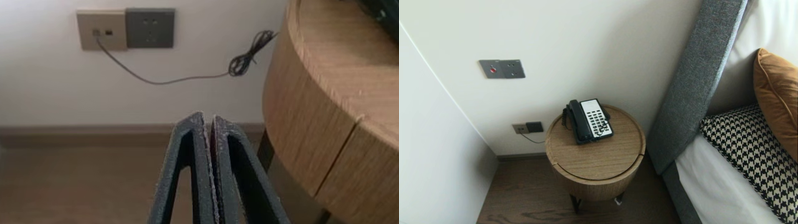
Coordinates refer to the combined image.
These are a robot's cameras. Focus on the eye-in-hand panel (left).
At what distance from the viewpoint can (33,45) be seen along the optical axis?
842mm

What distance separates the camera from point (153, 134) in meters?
1.077

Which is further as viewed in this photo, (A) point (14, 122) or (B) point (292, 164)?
(A) point (14, 122)

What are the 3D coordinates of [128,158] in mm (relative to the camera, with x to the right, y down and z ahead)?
(-170, 111, 1073)

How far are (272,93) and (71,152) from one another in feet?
2.093

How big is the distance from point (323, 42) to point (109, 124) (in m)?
0.636

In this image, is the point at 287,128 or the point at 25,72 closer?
the point at 287,128

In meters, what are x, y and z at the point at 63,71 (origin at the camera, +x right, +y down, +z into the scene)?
(-0.271, -0.077, 0.902)

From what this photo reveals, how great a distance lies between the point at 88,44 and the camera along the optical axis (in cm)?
85.0

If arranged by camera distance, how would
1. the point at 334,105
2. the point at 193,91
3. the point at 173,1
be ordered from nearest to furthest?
the point at 334,105
the point at 173,1
the point at 193,91

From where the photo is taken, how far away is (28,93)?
94.3 centimetres

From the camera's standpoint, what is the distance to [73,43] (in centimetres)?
84.9

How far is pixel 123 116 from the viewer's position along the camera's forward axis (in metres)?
1.035

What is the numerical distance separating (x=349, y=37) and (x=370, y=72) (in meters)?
0.054

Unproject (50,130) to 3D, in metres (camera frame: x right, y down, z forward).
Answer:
(-0.345, 0.044, 1.041)

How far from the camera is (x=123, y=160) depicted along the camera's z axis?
106.9cm

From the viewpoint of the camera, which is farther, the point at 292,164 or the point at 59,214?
the point at 59,214

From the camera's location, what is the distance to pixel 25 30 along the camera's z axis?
0.814 meters

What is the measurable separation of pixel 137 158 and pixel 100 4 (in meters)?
0.409

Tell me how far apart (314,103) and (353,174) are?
84 millimetres

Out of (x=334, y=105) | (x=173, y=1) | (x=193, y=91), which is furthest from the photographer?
(x=193, y=91)

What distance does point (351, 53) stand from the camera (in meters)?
0.522

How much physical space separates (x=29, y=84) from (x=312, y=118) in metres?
0.624
